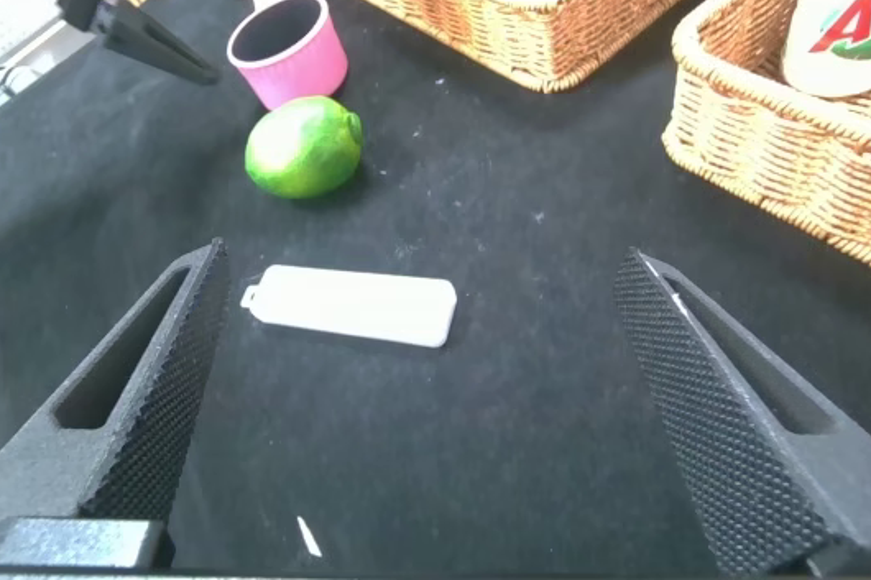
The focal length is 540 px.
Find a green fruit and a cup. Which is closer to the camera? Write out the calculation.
Green fruit: at (304, 142), depth: about 33.7 cm
Cup: at (296, 20), depth: about 45.5 cm
Compare the depths: 33.7 < 45.5
Closer: green fruit
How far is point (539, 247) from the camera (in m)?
0.30
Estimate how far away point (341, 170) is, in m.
0.35
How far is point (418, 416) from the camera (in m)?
0.27
